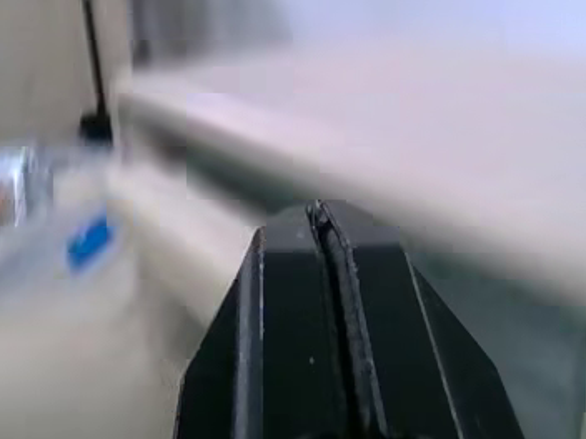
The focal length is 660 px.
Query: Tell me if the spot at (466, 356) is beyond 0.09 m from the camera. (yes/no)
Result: no
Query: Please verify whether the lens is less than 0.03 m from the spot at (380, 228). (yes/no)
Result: no
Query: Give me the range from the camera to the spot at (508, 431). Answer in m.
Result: 0.062 m
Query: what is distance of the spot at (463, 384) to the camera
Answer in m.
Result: 0.063 m
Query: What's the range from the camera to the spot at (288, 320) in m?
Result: 0.068 m
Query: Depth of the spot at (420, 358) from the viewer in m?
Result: 0.064 m
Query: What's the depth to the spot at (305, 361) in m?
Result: 0.064 m
